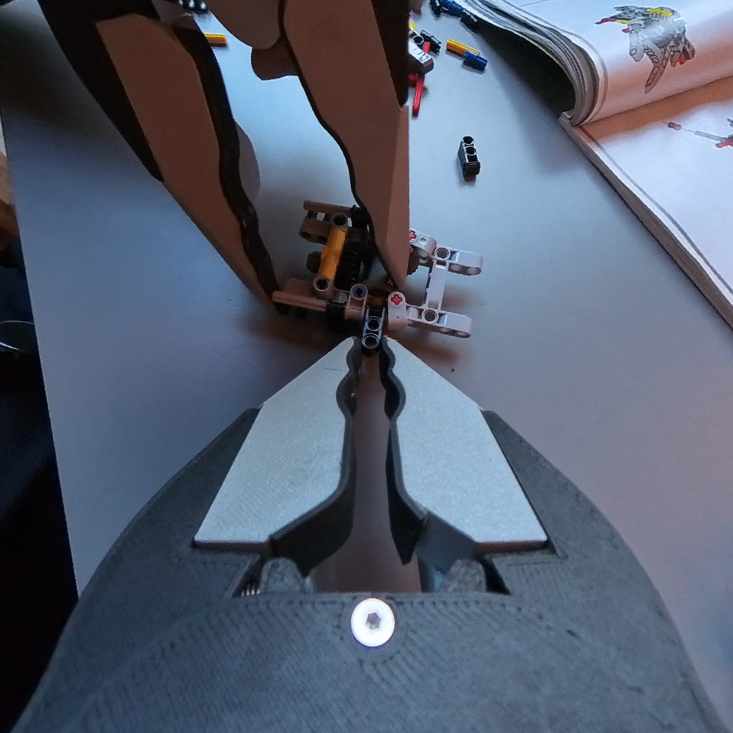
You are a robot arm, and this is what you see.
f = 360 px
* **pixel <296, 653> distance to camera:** 0.046 metres.
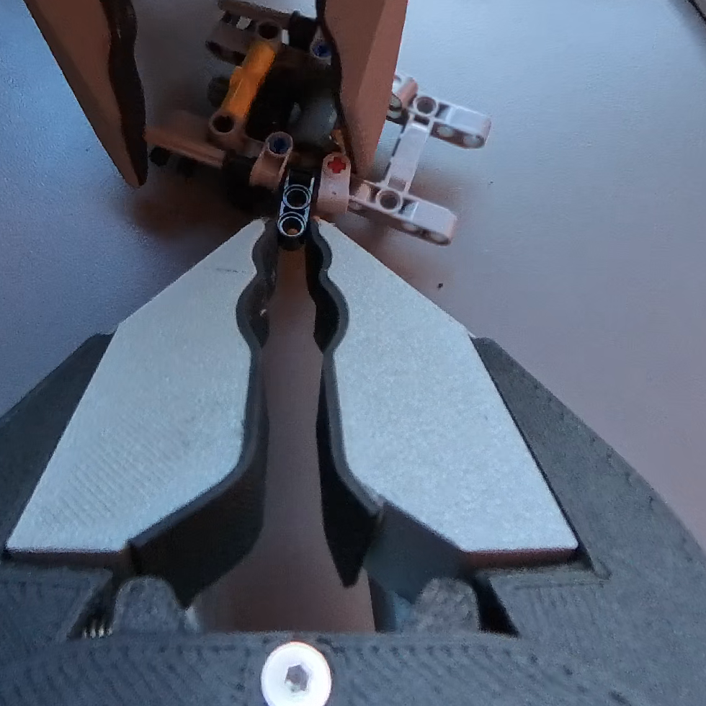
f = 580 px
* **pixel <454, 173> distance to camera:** 0.180 metres.
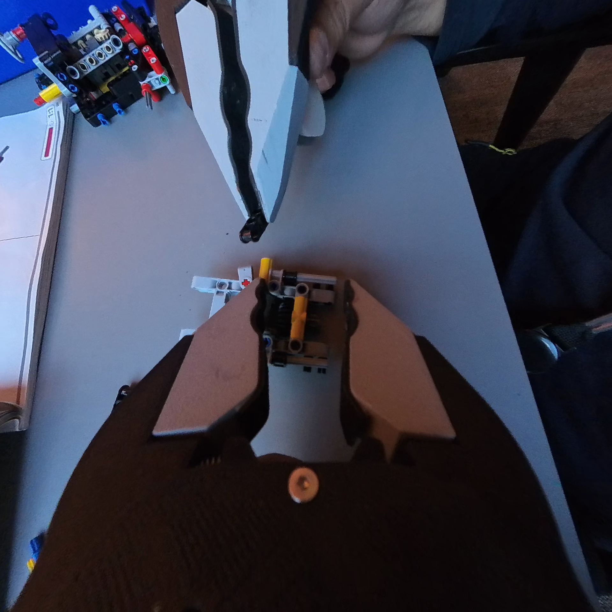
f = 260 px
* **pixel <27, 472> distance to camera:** 0.160 metres.
